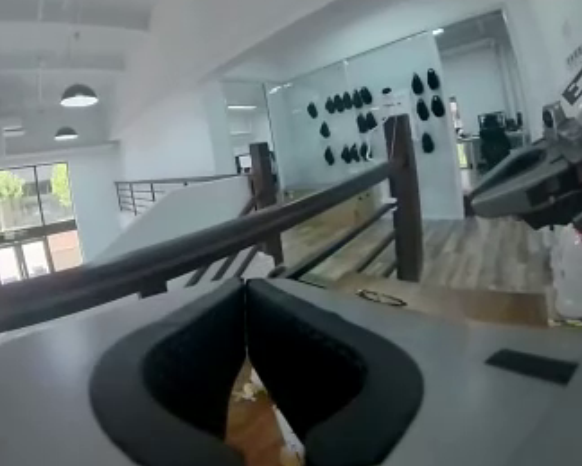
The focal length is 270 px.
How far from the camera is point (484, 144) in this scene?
199.58 inches

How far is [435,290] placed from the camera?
767mm

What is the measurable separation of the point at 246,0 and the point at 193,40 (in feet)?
3.359

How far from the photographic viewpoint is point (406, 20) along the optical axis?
227.9 centimetres

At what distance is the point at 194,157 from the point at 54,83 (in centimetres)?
378.4

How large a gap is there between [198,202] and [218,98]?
5.961ft

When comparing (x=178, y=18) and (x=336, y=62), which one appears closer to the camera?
(x=178, y=18)

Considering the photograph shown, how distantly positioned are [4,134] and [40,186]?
1.358 metres

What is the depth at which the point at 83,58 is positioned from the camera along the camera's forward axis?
3306 mm

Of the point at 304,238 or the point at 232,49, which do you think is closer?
the point at 232,49

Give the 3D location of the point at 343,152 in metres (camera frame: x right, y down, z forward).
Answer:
(0.823, -1.179, 3.982)

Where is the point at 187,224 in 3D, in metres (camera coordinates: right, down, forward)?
(-0.848, -0.048, 2.177)

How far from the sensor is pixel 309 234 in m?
3.849

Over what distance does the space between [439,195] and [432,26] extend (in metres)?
2.069

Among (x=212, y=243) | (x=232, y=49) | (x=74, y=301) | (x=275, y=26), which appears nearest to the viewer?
(x=74, y=301)

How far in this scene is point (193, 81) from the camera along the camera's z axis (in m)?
2.799

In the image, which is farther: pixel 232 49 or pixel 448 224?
pixel 448 224

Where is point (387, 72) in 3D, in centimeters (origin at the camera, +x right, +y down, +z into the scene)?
(134.7, -199.7, 311.3)

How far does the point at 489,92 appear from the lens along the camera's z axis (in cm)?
499.6

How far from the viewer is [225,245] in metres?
0.671

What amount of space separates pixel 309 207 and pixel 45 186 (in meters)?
6.292

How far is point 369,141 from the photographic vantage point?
3688 millimetres

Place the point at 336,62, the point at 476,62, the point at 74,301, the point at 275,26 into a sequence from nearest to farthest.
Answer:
the point at 74,301
the point at 275,26
the point at 336,62
the point at 476,62
